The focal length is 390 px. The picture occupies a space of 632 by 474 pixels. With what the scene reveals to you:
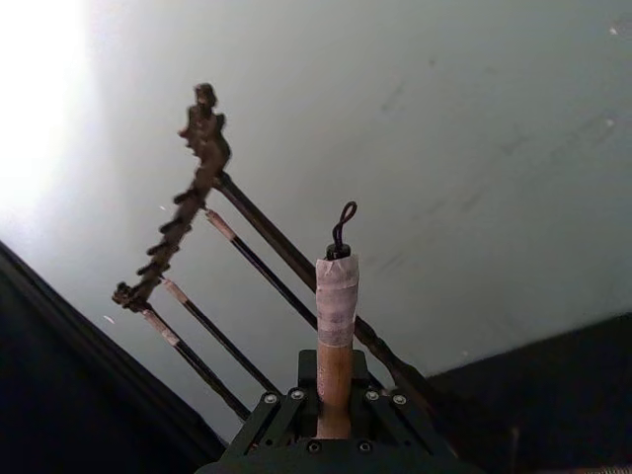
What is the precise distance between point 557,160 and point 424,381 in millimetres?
212

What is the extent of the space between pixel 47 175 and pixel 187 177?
397 mm

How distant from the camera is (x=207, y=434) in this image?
105.5 centimetres

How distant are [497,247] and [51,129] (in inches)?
28.48

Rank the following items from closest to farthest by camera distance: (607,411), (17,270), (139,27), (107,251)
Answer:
1. (607,411)
2. (139,27)
3. (107,251)
4. (17,270)

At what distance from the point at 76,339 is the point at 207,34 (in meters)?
0.959

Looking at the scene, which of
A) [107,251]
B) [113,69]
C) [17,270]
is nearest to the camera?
[113,69]

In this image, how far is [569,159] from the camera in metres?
0.316

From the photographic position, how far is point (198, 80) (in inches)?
18.00

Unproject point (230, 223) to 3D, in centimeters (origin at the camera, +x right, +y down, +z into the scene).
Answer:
(-12.2, -2.0, 57.1)

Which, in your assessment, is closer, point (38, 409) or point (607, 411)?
point (607, 411)

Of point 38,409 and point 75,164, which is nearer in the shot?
point 75,164

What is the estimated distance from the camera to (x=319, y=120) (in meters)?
0.408

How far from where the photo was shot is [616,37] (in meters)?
0.264

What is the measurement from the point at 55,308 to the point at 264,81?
98.9 centimetres

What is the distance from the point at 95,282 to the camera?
929mm

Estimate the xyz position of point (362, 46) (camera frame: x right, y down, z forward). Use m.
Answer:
(0.044, -0.171, 0.347)

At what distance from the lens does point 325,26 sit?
1.161ft

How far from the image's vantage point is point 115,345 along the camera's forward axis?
3.529ft

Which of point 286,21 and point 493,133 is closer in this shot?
point 493,133

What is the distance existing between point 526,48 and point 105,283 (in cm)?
92.4

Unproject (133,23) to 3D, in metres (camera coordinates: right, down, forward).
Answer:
(-0.214, -0.255, 0.459)

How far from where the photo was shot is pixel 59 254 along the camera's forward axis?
3.073ft
